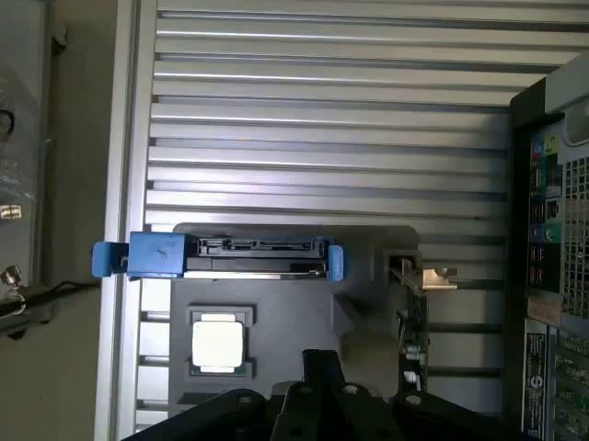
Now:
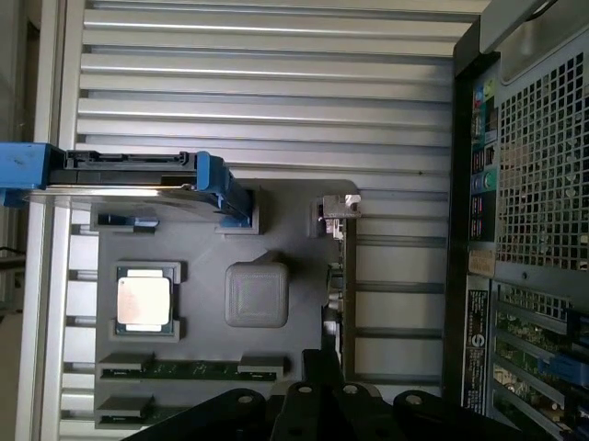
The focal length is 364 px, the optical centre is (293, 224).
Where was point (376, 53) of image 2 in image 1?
[434, 103]
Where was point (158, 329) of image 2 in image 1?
[231, 371]
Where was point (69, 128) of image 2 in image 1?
[139, 175]
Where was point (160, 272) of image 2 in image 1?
[233, 316]
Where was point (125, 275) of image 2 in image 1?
[199, 319]
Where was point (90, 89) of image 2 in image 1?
[161, 138]
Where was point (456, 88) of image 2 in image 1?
[513, 140]
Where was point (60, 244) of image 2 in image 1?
[132, 287]
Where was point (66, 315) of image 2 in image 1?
[139, 355]
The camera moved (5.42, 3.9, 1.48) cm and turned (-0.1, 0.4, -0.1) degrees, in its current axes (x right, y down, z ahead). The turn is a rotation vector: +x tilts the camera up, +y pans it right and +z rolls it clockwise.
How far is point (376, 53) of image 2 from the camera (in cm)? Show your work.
In image 1: (434, 103)
Lens distortion: small
Without the rotation = (434, 103) rotated by (0.1, -0.4, 0.1) degrees = (431, 103)
Disparity in x = 431 − 376 = 55 px
Pixels from centre = 431 − 293 = 138 px
Depth = (focal length × move right − pixels from centre × move ahead) ÷ disparity = (364 × 5.42 − 138 × 1.48) ÷ 55 = (1972.88 − 204.24) ÷ 55 = 1768.64 ÷ 55 = 32.2 cm
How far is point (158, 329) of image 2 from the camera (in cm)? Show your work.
In image 1: (231, 371)
Lens distortion: small
Without the rotation = (231, 371) rotated by (0.1, -0.4, 0.1) degrees = (228, 370)
Disparity in x = 228 − 158 = 70 px
Pixels from centre = 228 − 293 = -65 px
Depth = (focal length × move right − pixels from centre × move ahead) ÷ disparity = (364 × 5.42 − (-65) × 1.48) ÷ 70 = (1972.88 − (-96.2)) ÷ 70 = 2069.08 ÷ 70 = 29.6 cm
